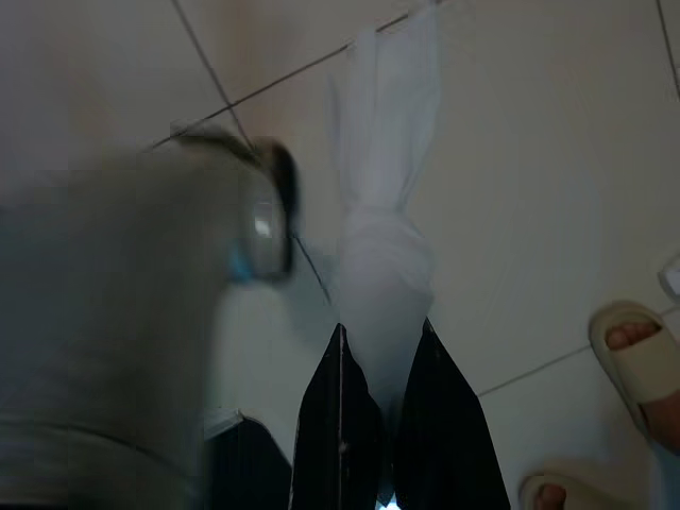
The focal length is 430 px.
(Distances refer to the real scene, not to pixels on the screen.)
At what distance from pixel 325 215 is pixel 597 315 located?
0.467 metres

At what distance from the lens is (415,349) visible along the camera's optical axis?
79 millimetres

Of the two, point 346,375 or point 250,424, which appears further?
point 250,424

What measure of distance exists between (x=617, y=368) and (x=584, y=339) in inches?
2.52

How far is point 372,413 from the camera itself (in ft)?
0.229

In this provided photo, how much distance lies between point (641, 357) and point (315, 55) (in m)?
0.673

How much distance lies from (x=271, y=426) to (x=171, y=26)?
2.045 ft

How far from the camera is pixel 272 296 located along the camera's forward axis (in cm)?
65.8

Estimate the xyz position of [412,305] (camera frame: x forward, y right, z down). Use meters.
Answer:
(0.084, 0.014, 0.011)

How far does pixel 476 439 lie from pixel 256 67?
24.92 inches

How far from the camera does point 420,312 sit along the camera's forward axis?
0.084 metres

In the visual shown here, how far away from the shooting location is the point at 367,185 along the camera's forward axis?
10.6 cm

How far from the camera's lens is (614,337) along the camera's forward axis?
2.252ft

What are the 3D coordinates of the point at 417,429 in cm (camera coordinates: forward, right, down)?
(6.8, 1.2, 2.8)

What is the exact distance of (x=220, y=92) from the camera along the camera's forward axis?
2.026 ft

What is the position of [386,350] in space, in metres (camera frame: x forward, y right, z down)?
(0.077, 0.008, 0.018)

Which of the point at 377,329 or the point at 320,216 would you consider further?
the point at 320,216

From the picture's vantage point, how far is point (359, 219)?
0.310ft

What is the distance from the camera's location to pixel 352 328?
80mm
